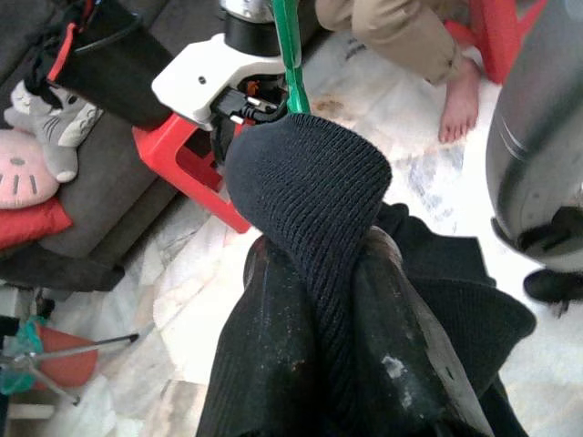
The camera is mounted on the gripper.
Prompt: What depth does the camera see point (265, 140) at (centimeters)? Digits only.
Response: 8.9

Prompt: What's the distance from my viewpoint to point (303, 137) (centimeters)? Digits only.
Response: 8.1

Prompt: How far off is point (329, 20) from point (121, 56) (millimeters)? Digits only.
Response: 514

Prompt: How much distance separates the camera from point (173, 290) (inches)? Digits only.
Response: 51.4

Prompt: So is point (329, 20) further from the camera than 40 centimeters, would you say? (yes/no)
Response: yes

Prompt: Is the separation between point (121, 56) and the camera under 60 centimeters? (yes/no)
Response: no

